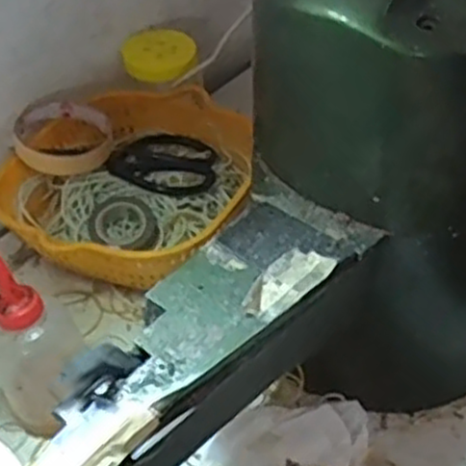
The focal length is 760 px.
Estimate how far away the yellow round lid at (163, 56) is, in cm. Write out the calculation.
Endpoints: (120, 53), (197, 53)
Physical span ~ 7.8 cm
Span in the image = 197 - 120 = 77 px
Distance from the camera = focal length * physical span / span in the image = 760 * 7.8 / 77 = 77.0 cm
